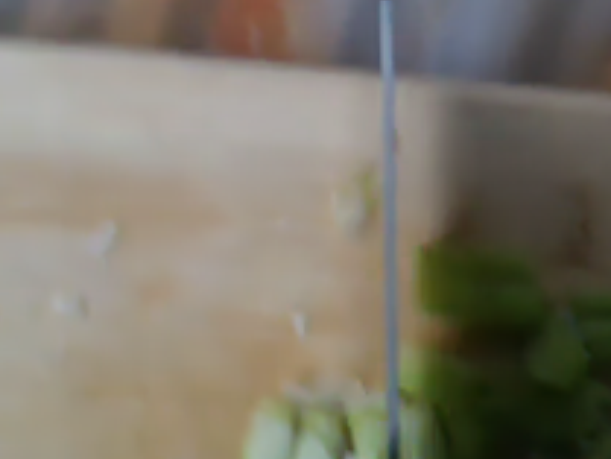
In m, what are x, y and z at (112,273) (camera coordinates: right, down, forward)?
(-0.042, 0.009, 0.297)

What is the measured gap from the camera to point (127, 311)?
29.9cm

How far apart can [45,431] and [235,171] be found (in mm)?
73

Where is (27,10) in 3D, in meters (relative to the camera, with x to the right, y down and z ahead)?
(-0.063, -0.050, 0.304)

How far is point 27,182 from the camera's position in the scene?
0.963 feet

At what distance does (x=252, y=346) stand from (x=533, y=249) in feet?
0.217

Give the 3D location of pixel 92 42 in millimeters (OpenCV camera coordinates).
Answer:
(-49, -43, 305)

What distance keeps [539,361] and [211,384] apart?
0.241ft

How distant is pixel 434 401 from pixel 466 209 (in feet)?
0.142

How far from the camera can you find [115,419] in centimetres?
30.4

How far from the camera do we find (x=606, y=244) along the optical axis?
292 millimetres

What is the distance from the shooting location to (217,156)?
0.291 m

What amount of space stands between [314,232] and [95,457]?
0.071 metres

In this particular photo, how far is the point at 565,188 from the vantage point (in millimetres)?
290

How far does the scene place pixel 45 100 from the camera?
0.290 m

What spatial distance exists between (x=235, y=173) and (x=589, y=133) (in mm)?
79

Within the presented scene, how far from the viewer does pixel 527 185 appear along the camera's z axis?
11.42 inches

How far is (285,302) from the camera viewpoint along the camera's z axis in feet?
0.973
